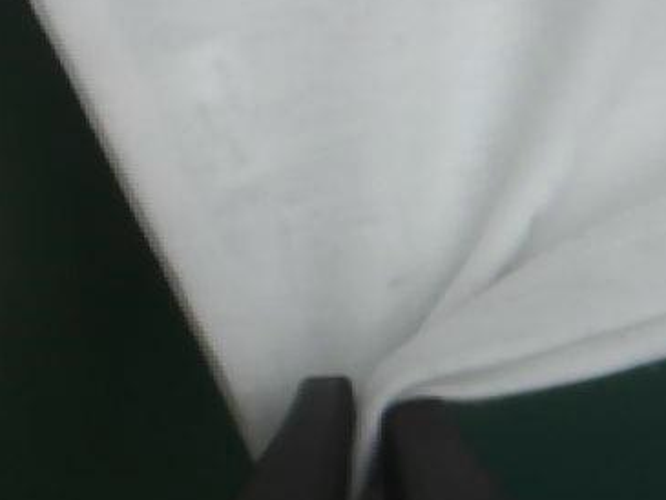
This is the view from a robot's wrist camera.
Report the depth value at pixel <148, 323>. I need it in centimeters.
19 centimeters
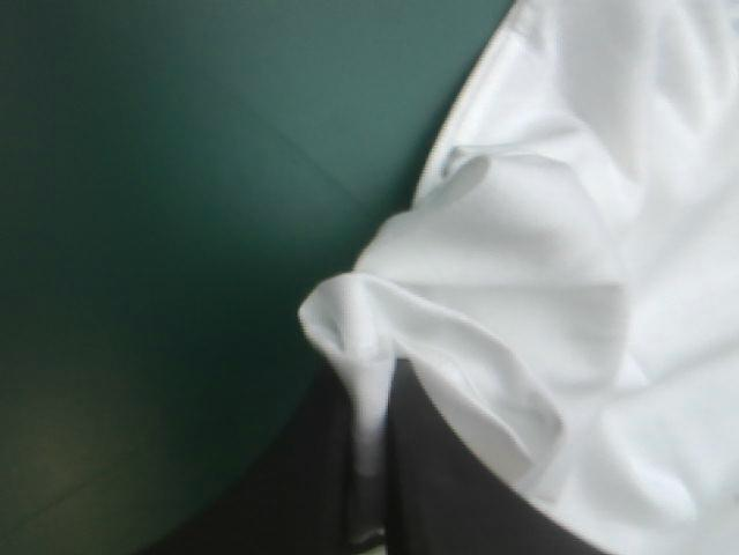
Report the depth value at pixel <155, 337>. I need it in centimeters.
19 centimeters
